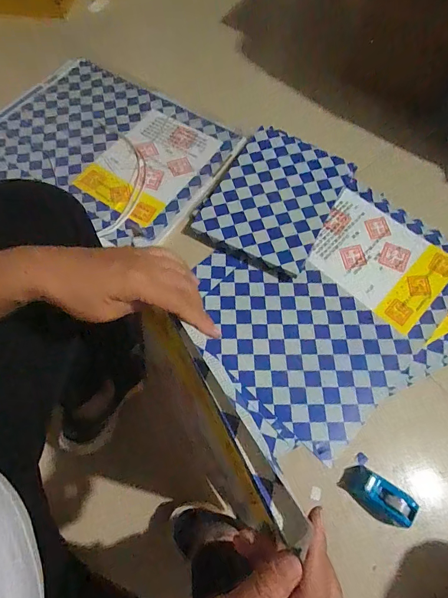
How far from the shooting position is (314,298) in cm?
85.0

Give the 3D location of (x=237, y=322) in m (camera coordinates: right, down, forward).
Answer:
(0.033, 0.057, 0.818)

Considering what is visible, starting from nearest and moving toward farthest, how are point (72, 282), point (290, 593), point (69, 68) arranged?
1. point (290, 593)
2. point (72, 282)
3. point (69, 68)

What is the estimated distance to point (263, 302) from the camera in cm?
84.7

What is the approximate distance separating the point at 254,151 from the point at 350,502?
89.9 centimetres

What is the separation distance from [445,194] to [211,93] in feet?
4.465

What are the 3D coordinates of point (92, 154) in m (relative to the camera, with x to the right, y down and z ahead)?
(-0.387, -0.425, 1.014)

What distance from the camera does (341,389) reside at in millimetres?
759

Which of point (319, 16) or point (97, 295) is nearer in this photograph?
point (97, 295)

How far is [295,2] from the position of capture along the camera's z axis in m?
1.197

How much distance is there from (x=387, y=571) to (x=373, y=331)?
46.3 centimetres

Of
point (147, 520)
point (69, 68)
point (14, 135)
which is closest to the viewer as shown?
point (147, 520)

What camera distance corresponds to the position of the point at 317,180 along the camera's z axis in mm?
956

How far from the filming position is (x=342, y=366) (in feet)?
2.554

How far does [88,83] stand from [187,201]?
1.998 ft

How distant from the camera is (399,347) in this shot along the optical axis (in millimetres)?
797

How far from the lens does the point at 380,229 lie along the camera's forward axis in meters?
0.940

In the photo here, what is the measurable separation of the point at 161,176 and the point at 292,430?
29.13 inches

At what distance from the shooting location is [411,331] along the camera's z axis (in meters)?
0.816

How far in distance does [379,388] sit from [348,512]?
0.257 metres

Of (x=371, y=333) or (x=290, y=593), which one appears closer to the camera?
(x=290, y=593)

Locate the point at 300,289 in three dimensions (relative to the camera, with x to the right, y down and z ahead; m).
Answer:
(0.190, -0.023, 0.857)

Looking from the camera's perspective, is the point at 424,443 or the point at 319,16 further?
the point at 319,16
